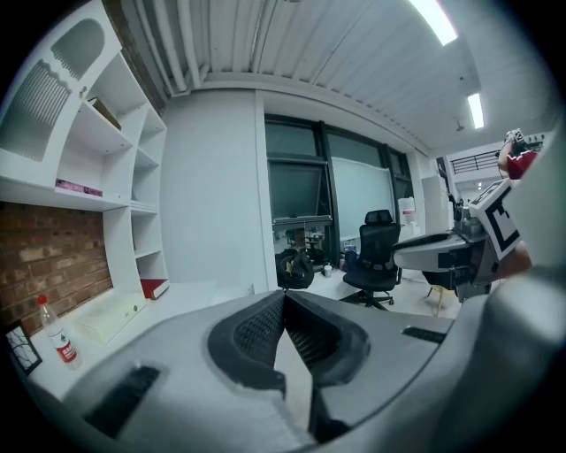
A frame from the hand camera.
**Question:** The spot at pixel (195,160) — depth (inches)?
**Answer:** Depth: 41.1 inches.

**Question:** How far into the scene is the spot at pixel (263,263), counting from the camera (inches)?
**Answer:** Looks like 48.3 inches.

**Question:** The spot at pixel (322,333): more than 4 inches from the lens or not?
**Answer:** no

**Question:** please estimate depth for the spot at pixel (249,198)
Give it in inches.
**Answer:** The depth is 47.0 inches.

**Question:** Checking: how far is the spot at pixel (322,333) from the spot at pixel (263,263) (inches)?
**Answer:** Around 48.2 inches.

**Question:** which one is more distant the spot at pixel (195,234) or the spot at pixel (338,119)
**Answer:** The spot at pixel (338,119), I'd say.

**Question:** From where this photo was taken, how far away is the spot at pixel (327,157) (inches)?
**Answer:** It's roughly 68.6 inches from the lens.

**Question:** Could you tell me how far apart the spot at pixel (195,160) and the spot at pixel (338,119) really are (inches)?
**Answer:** Estimated: 84.1 inches.

